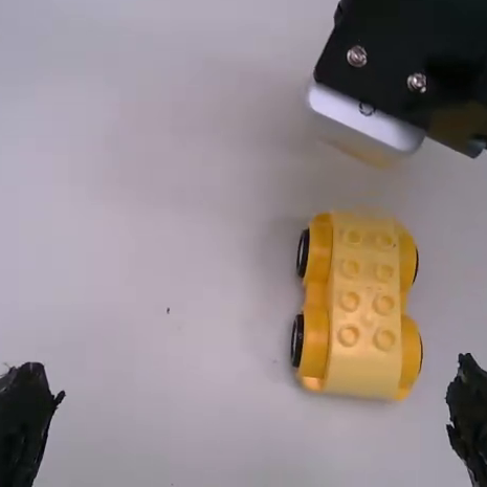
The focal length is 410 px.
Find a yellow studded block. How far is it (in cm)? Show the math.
Position in the image: (356, 345)
Edges: (353, 394), (366, 215)
Size in pixels = √((366 - 353)² + (394 - 215)²) = 179 px
Actual size ≈ 8.8 cm
Depth = focal length · actual size / size in pixels = 410 · 8.8 / 179 = 20.2 cm
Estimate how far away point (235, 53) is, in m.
0.307
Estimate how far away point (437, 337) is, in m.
0.224
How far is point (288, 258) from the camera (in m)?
0.242
